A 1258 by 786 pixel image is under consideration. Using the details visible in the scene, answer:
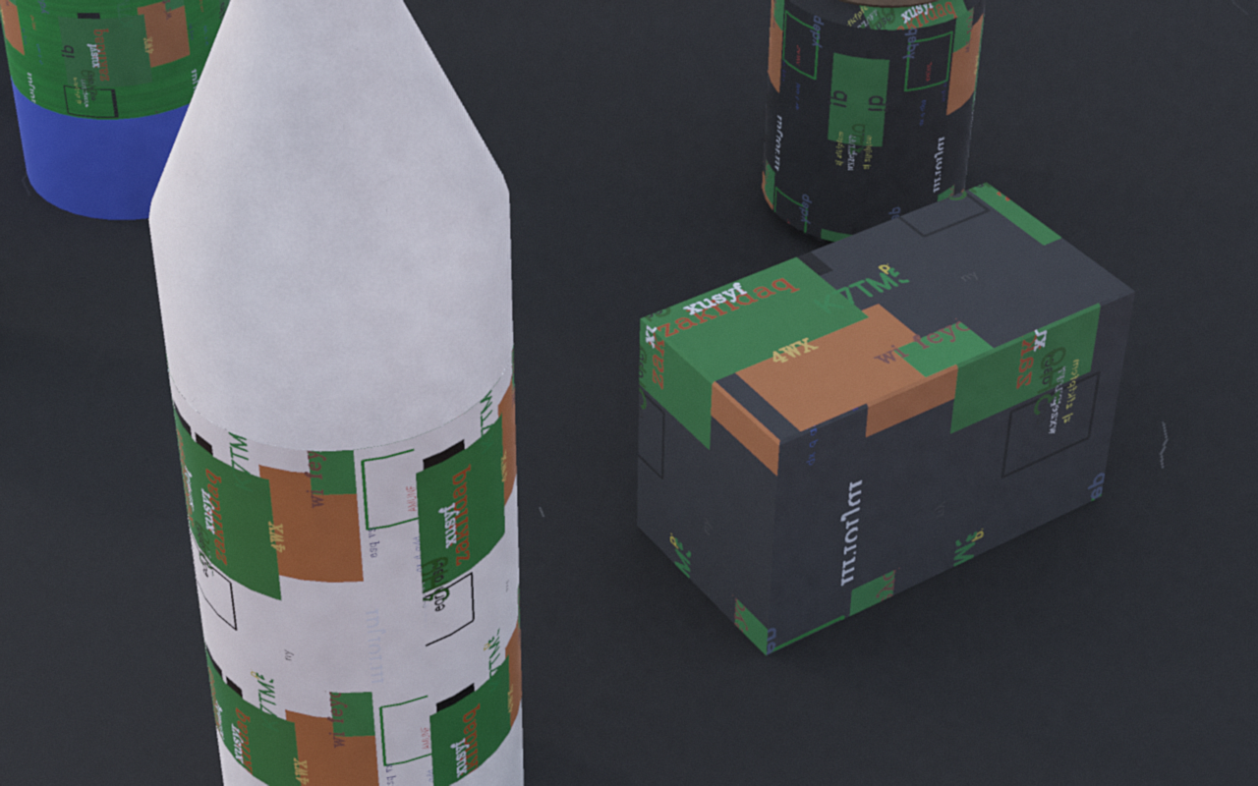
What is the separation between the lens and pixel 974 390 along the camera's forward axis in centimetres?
68.2

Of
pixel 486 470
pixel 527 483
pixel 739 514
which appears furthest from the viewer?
pixel 527 483

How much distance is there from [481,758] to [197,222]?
0.16 metres

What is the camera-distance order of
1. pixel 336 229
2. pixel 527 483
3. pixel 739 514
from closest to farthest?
pixel 336 229 → pixel 739 514 → pixel 527 483

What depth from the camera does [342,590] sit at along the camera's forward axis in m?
0.55

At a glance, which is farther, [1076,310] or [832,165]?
[832,165]

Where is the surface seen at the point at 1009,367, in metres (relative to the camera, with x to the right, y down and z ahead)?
(0.103, -0.007, 0.686)

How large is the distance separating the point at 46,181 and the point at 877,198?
0.28 metres

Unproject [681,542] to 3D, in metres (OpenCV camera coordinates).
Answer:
(0.015, 0.042, 0.714)

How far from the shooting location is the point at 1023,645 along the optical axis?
69.9 cm

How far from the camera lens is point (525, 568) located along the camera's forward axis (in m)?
0.72

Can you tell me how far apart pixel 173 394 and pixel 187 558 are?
0.593 ft

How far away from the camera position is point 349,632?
22.12 inches

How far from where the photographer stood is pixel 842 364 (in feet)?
2.20

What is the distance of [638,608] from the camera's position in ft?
2.33

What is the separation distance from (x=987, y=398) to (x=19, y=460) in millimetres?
289

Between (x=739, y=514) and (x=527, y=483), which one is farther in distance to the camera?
(x=527, y=483)

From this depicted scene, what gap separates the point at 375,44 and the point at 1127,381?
0.36 metres

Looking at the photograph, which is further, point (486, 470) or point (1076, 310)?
point (1076, 310)

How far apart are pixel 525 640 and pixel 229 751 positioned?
11.3 cm

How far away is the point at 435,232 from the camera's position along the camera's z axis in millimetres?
511

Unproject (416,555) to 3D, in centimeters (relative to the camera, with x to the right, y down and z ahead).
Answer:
(-4.7, 3.6, 55.3)

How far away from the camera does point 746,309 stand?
0.69m
